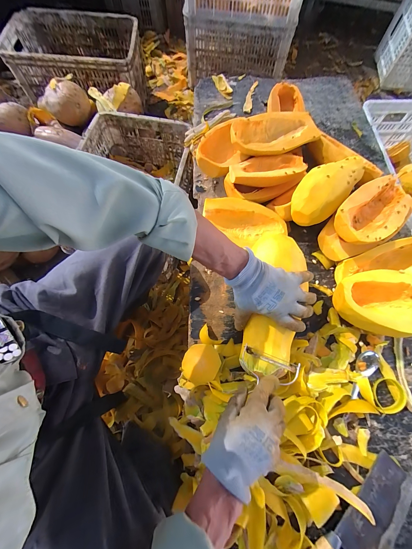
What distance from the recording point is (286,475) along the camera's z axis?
348 mm

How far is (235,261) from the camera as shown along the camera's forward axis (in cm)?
33.3

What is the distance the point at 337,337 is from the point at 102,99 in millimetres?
1020

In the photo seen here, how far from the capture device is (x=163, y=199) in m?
0.26

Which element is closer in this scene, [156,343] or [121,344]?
[121,344]

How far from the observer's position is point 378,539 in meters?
0.34

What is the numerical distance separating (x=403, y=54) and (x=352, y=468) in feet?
5.91

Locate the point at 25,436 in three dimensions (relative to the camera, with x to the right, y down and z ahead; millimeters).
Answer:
(-196, 177, 236)

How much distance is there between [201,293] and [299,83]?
910 millimetres

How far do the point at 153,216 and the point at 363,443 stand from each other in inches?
21.57

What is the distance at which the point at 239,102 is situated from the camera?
0.76 meters

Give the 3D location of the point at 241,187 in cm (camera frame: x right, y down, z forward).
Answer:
(8.8, -21.5, 53.8)

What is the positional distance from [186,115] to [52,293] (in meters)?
1.05

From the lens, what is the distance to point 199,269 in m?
0.53

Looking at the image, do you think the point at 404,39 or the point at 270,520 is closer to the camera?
the point at 270,520

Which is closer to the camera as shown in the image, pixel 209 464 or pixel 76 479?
pixel 209 464

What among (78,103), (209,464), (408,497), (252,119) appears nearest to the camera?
(209,464)

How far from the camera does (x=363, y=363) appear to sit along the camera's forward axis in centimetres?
45.0

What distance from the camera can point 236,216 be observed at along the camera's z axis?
53.1 centimetres

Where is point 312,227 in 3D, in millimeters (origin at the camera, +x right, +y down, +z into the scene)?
(285, -123, 573)

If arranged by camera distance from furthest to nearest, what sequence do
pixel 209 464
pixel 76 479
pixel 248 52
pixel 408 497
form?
1. pixel 248 52
2. pixel 408 497
3. pixel 76 479
4. pixel 209 464

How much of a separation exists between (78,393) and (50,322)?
138mm

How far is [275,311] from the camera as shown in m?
0.35
